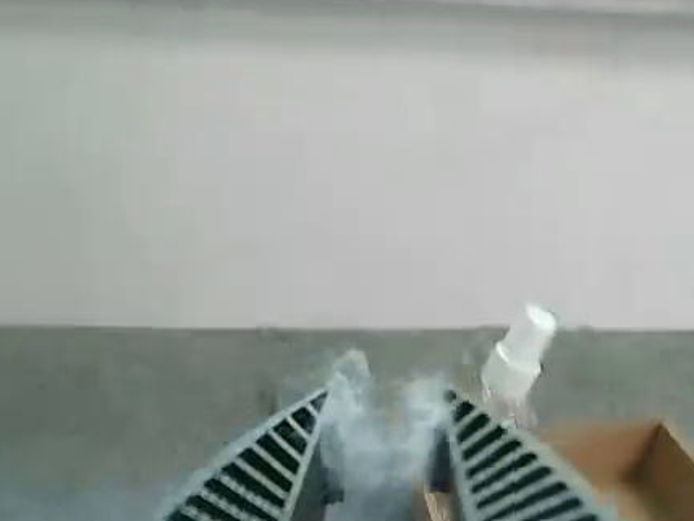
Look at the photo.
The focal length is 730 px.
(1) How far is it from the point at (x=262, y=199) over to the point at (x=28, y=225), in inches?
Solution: 6.2
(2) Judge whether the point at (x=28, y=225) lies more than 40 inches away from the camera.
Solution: Nope.
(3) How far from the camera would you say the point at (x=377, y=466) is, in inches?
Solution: 4.6
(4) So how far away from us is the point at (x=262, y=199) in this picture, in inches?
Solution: 19.8
